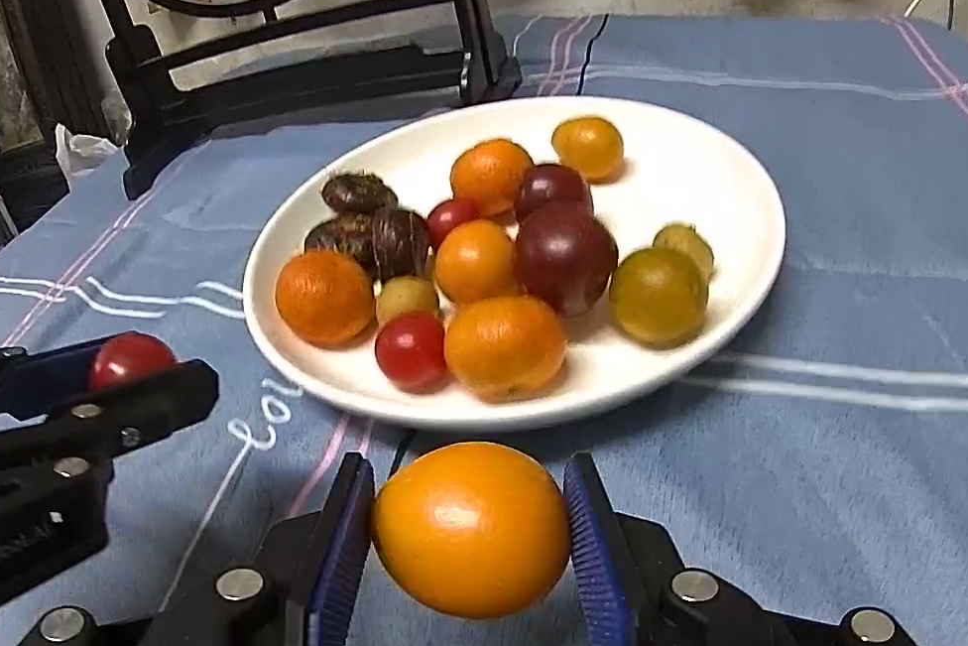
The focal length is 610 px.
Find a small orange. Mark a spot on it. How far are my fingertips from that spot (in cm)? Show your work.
Where the fingertips would meet: at (474, 483), depth ≈ 12.9 cm
Small orange: at (502, 344), depth ≈ 20.8 cm
Ahead = object depth − fingertip depth = 20.8 − 12.9 = 7.9 cm
Right of the fingertips ≈ 1.0 cm
Down from the fingertips ≈ -2.6 cm
Straight-line distance = √(ahead² + right² + down²) = √(7.9² + 1.0² + (-2.6)²) = 8.4 cm
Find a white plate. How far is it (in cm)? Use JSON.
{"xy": [689, 170], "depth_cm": 30.8}
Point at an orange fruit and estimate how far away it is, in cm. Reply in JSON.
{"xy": [468, 524], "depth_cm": 10.2}
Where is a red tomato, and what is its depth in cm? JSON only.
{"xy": [408, 349], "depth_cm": 22.8}
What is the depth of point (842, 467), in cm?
17.8
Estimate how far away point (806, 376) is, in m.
0.212
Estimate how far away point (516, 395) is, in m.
0.226
